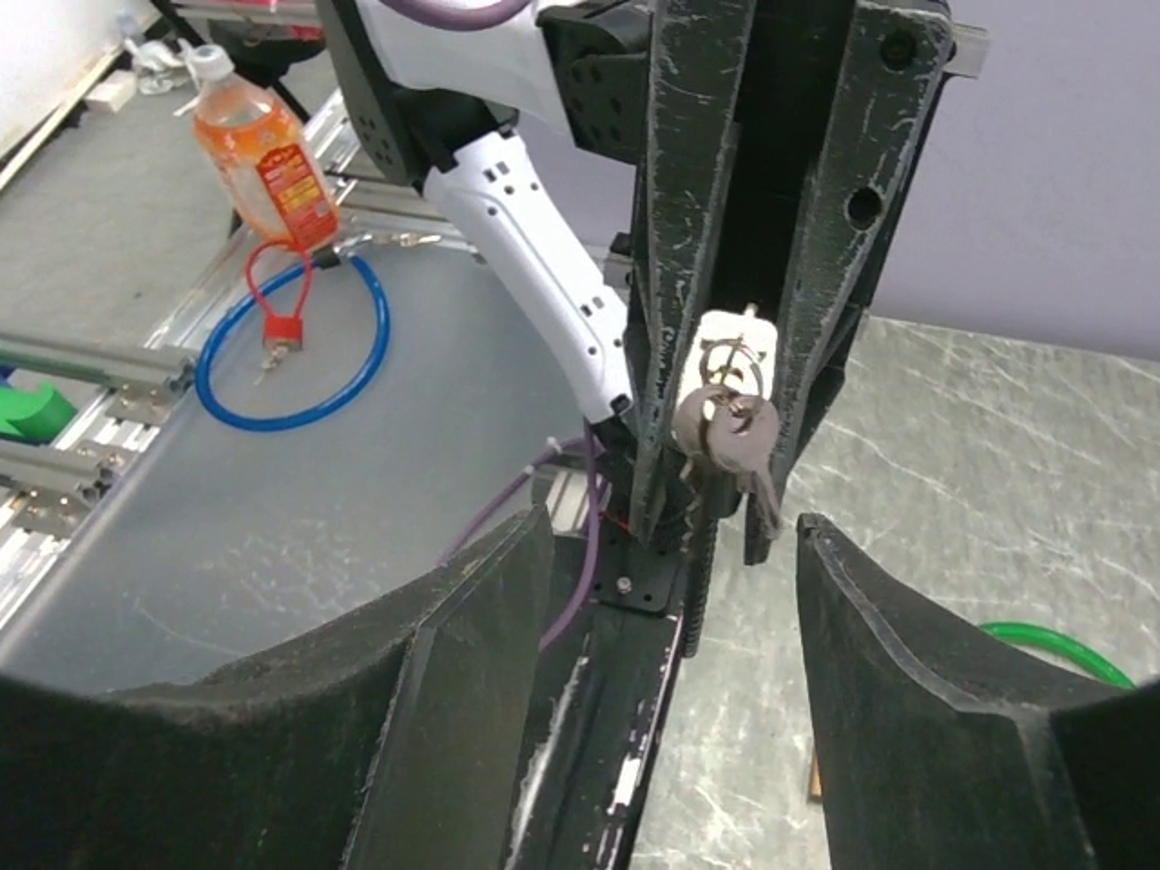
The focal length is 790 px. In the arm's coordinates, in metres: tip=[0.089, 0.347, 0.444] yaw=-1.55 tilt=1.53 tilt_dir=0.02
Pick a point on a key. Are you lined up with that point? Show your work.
Key: pixel (745, 421)
Going straight down, the gripper lands: below the image
Offset right in the image ≈ 0.014 m
Offset up in the image ≈ 0.012 m
Image right, in the arm's axes = (cos(yaw), sin(yaw)) = (cos(-1.55), sin(-1.55)) = (0.021, -1.000)
Image up, in the arm's axes = (-sin(yaw), cos(yaw)) = (1.000, 0.021)
Move = offset right · image right + offset up · image up = 0.014 · (0.021, -1.000) + 0.012 · (1.000, 0.021) = (0.012, -0.014) m
Goal = tip + move = (0.089, 0.347) + (0.012, -0.014) = (0.101, 0.333) m
Distance to move = √(0.012² + (-0.014)²) = 0.018 m
Lined up (within 0.02 m)? 0.018 < 0.02, so yes
